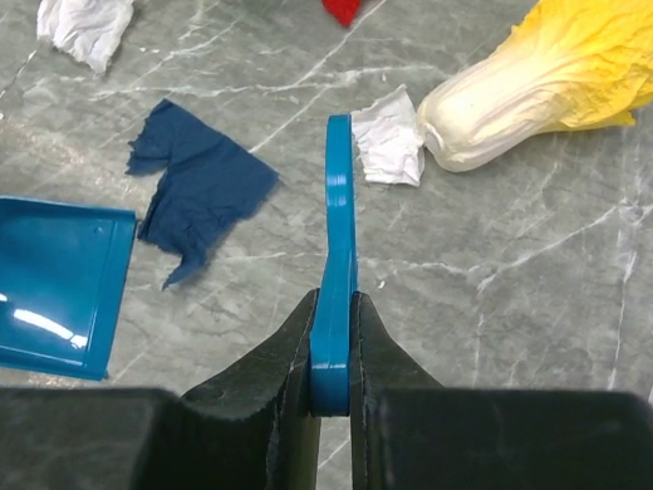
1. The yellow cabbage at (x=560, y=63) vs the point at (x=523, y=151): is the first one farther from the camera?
No
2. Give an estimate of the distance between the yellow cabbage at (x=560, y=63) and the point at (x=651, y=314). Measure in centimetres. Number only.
24.4
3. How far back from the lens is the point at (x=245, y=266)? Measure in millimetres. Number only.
398
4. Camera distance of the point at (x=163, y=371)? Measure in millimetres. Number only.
378
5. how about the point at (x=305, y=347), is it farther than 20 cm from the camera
No
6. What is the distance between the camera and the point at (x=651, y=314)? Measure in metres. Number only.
0.433
